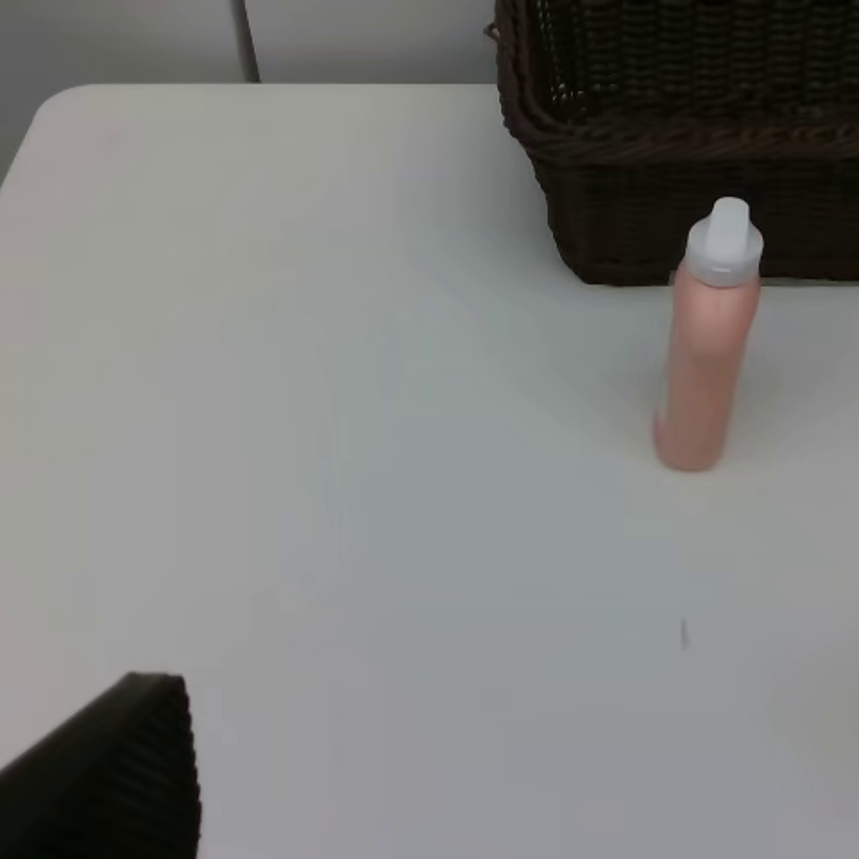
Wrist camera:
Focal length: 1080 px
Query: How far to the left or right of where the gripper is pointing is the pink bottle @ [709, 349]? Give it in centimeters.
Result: 7.1 cm to the right
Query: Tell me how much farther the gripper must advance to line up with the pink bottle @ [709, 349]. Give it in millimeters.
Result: 288 mm
